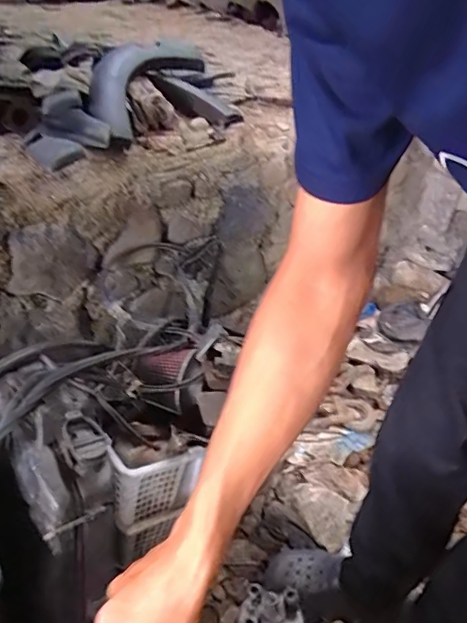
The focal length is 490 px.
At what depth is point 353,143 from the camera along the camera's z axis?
0.297 m

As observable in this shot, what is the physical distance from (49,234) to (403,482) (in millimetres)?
863

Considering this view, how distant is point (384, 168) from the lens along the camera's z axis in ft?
1.051

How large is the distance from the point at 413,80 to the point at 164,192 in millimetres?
1016

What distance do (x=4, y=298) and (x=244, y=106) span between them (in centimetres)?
94.1

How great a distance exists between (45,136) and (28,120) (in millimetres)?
335

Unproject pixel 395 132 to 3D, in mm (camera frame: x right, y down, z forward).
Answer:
(103, -114, 313)

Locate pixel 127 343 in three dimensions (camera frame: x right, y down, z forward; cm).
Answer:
(-23.2, 7.0, 107.4)

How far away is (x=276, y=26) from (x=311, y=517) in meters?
2.248

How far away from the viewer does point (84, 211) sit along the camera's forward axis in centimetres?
110.5

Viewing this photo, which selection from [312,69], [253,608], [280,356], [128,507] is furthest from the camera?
[128,507]

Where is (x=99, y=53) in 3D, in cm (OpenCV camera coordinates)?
(-35.9, -69.3, 131.5)

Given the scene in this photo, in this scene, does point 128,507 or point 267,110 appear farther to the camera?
point 267,110

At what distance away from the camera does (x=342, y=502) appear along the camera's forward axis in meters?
1.211

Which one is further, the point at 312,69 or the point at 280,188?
the point at 280,188

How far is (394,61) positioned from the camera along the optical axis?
24.5cm

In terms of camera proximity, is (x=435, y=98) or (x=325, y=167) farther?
(x=325, y=167)

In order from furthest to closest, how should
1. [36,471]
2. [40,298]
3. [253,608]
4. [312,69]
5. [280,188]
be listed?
[280,188] → [40,298] → [36,471] → [253,608] → [312,69]

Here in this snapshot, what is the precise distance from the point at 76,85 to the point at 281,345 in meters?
1.112

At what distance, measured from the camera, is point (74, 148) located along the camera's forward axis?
1018mm

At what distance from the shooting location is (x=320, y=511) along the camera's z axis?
3.850 ft

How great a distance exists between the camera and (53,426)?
0.829m

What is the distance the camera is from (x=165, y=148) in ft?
4.203
